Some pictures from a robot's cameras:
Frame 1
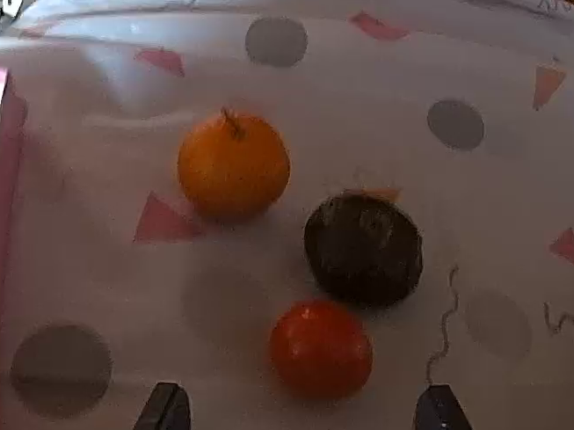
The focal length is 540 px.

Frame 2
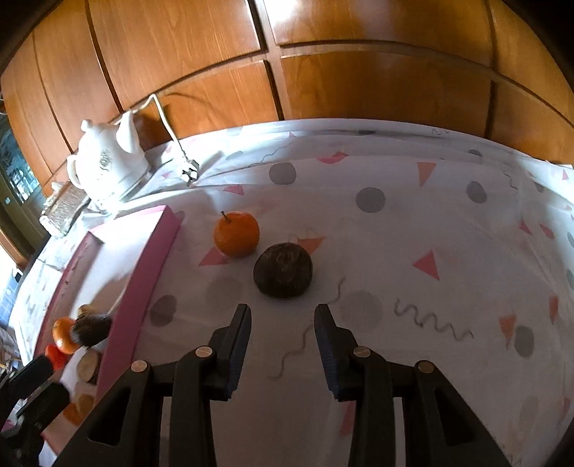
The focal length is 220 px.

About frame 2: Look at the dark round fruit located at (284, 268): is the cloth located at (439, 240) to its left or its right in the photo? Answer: Right.
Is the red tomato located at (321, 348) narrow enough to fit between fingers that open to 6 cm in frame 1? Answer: Yes.
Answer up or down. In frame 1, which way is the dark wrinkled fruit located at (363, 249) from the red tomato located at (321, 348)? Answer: Up.
